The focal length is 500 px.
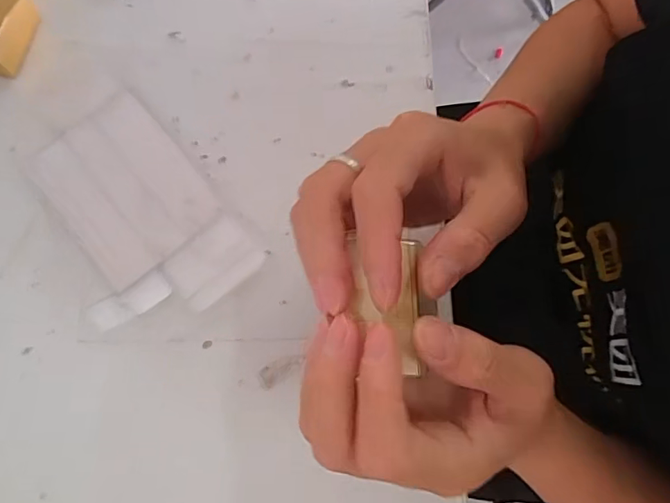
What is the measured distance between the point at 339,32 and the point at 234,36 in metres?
0.076

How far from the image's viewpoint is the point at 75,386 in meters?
0.303

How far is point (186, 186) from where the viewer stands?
0.327 m

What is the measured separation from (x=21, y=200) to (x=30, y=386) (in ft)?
0.395

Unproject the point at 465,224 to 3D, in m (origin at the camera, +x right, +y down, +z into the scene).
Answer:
(0.051, -0.011, 0.198)

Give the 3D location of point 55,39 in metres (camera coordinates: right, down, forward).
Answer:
(-0.205, -0.155, 0.347)

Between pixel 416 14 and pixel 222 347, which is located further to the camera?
pixel 416 14

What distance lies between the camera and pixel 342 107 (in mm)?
344

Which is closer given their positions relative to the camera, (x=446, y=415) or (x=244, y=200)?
(x=446, y=415)

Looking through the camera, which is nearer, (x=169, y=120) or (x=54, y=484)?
(x=54, y=484)

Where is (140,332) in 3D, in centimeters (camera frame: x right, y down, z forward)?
(-12.1, 5.0, 30.5)

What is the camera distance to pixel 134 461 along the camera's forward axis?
0.300 metres

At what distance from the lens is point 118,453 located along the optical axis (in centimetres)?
30.0

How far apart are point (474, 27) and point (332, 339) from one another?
1.223 meters

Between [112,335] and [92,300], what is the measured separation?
2.6cm

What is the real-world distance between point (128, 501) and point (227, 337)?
11.1 cm

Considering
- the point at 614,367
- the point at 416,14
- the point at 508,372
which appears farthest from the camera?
the point at 416,14

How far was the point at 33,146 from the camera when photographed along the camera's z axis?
0.325 m

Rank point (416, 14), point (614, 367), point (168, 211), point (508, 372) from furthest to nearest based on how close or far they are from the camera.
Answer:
point (416, 14) → point (168, 211) → point (614, 367) → point (508, 372)

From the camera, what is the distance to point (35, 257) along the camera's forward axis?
1.028ft

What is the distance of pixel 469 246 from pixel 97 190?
0.250 meters

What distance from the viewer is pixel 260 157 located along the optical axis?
33.4 centimetres

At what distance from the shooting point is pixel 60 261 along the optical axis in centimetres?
31.3
